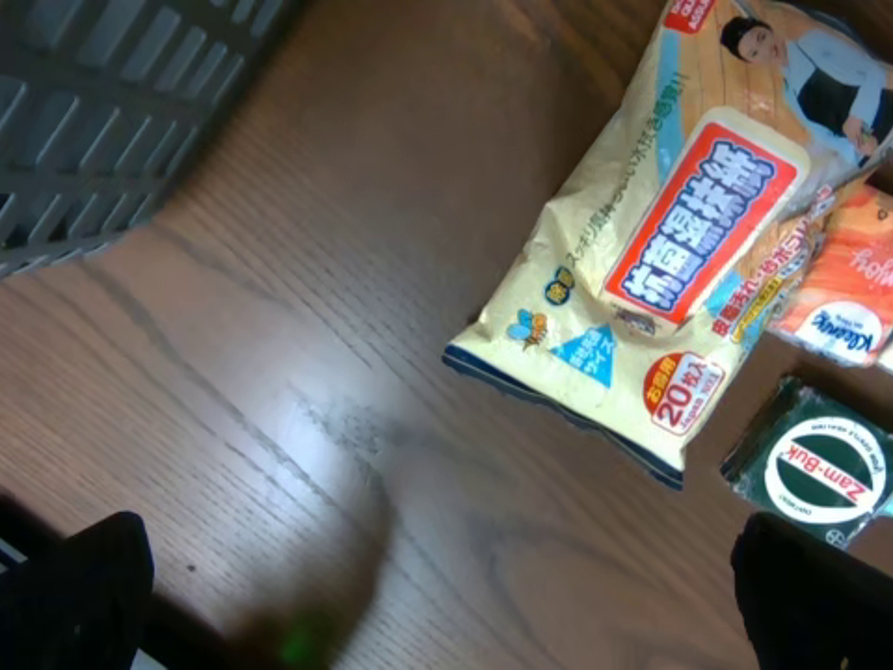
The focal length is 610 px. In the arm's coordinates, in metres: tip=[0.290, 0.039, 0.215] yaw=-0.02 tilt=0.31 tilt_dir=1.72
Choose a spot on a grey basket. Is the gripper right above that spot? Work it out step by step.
Grey basket: pixel (4, 151)
Where the gripper would land: (456, 346)
Gap right in the picture ≈ -0.126 m
Gap up in the picture ≈ 0.073 m
Picture right, in the arm's axes = (cos(yaw), sin(yaw)) = (cos(-0.02), sin(-0.02)) = (1.000, -0.020)
Picture up, in the arm's axes = (-sin(yaw), cos(yaw)) = (0.020, 1.000)
Move = gap right × picture right + gap up × picture up = -0.126 × (1.000, -0.020) + 0.073 × (0.020, 1.000) = (-0.125, 0.076) m
Goal = tip + move = (0.290, 0.039) + (-0.125, 0.076) = (0.165, 0.115) m
Distance to move = √((-0.125)² + 0.076²) = 0.146 m
Lined up (within 0.02 m)? 0.146 ≥ 0.02, so no
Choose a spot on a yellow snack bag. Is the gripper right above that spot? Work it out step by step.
Yellow snack bag: pixel (676, 242)
Where the gripper would land: (456, 346)
Gap right in the picture ≈ 0.096 m
Gap up in the picture ≈ 0.050 m
Picture right, in the arm's axes = (cos(yaw), sin(yaw)) = (cos(-0.02), sin(-0.02)) = (1.000, -0.020)
Picture up, in the arm's axes = (-sin(yaw), cos(yaw)) = (0.020, 1.000)
Move = gap right × picture right + gap up × picture up = 0.096 × (1.000, -0.020) + 0.050 × (0.020, 1.000) = (0.097, 0.048) m
Goal = tip + move = (0.290, 0.039) + (0.097, 0.048) = (0.387, 0.087) m
Distance to move = √(0.097² + 0.048²) = 0.108 m
Lined up (within 0.02 m)? 0.108 ≥ 0.02, so no
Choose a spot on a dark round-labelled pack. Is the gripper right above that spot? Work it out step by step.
Dark round-labelled pack: pixel (813, 464)
Where the gripper would land: (456, 346)
Gap right in the picture ≈ 0.172 m
Gap up in the picture ≈ -0.055 m
Picture right, in the arm's axes = (cos(yaw), sin(yaw)) = (cos(-0.02), sin(-0.02)) = (1.000, -0.020)
Picture up, in the arm's axes = (-sin(yaw), cos(yaw)) = (0.020, 1.000)
Move = gap right × picture right + gap up × picture up = 0.172 × (1.000, -0.020) + (-0.055) × (0.020, 1.000) = (0.171, -0.058) m
Goal = tip + move = (0.290, 0.039) + (0.171, -0.058) = (0.461, -0.019) m
Distance to move = √(0.171² + (-0.058)²) = 0.181 m
Lined up (within 0.02 m)? 0.181 ≥ 0.02, so no
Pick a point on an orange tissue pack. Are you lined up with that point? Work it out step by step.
Orange tissue pack: pixel (860, 289)
Where the gripper would land: (456, 346)
Gap right in the picture ≈ 0.179 m
Gap up in the picture ≈ 0.030 m
Picture right, in the arm's axes = (cos(yaw), sin(yaw)) = (cos(-0.02), sin(-0.02)) = (1.000, -0.020)
Picture up, in the arm's axes = (-sin(yaw), cos(yaw)) = (0.020, 1.000)
Move = gap right × picture right + gap up × picture up = 0.179 × (1.000, -0.020) + 0.030 × (0.020, 1.000) = (0.180, 0.026) m
Goal = tip + move = (0.290, 0.039) + (0.180, 0.026) = (0.470, 0.065) m
Distance to move = √(0.180² + 0.026²) = 0.182 m
Lined up (within 0.02 m)? 0.182 ≥ 0.02, so no
